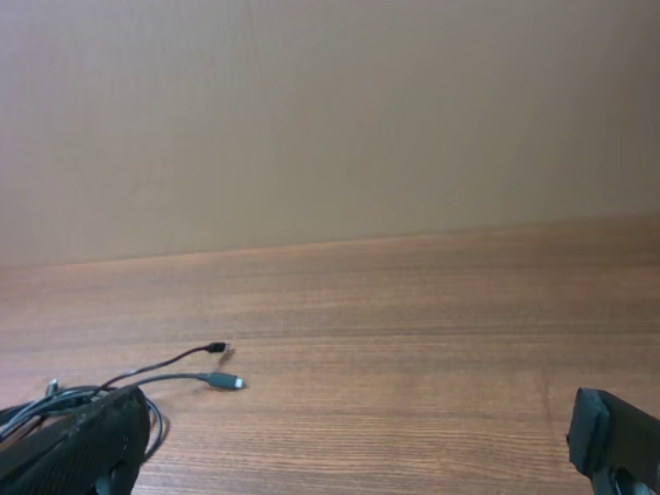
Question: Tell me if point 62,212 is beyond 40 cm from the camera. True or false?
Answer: true

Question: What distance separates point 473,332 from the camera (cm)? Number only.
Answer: 40.3

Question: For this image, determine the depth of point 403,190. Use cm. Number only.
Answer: 60.3

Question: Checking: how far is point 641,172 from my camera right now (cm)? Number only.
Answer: 52.2

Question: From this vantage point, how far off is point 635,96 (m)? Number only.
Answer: 0.486

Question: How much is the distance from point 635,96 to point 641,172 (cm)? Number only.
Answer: 9.5

